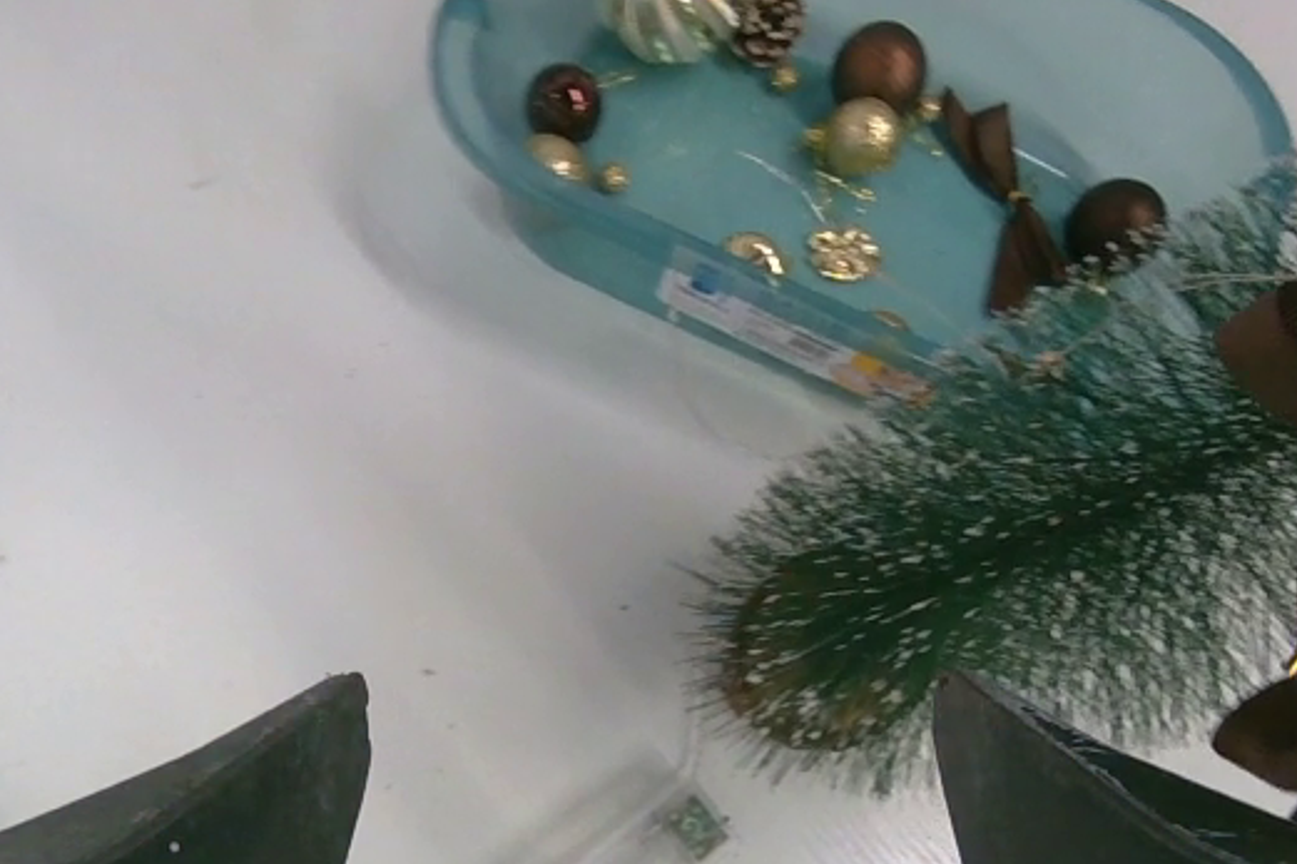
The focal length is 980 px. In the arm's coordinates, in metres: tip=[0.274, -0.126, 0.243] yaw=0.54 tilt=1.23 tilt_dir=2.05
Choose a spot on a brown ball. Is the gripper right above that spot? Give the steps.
Brown ball: pixel (882, 61)
Spot straight below the gripper: (554, 834)
Gap right in the picture ≈ 0.143 m
Gap up in the picture ≈ 0.361 m
Picture right, in the arm's axes = (cos(yaw), sin(yaw)) = (cos(0.54), sin(0.54)) = (0.858, 0.514)
Picture up, in the arm's axes = (-sin(yaw), cos(yaw)) = (-0.514, 0.858)
Move = gap right × picture right + gap up × picture up = 0.143 × (0.858, 0.514) + 0.361 × (-0.514, 0.858) = (-0.063, 0.383) m
New position = tip + move = (0.274, -0.126) + (-0.063, 0.383) = (0.211, 0.257) m
Distance to move = √((-0.063)² + 0.383²) = 0.388 m
Lined up (within 0.02 m)? 0.388 ≥ 0.02, so no
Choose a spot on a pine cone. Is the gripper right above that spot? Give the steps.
Pine cone: pixel (765, 36)
Spot straight below the gripper: (554, 834)
Gap right in the picture ≈ 0.089 m
Gap up in the picture ≈ 0.383 m
Picture right, in the arm's axes = (cos(yaw), sin(yaw)) = (cos(0.54), sin(0.54)) = (0.858, 0.514)
Picture up, in the arm's axes = (-sin(yaw), cos(yaw)) = (-0.514, 0.858)
Move = gap right × picture right + gap up × picture up = 0.089 × (0.858, 0.514) + 0.383 × (-0.514, 0.858) = (-0.121, 0.374) m
New position = tip + move = (0.274, -0.126) + (-0.121, 0.374) = (0.153, 0.248) m
Distance to move = √((-0.121)² + 0.374²) = 0.393 m
Lined up (within 0.02 m)? 0.393 ≥ 0.02, so no
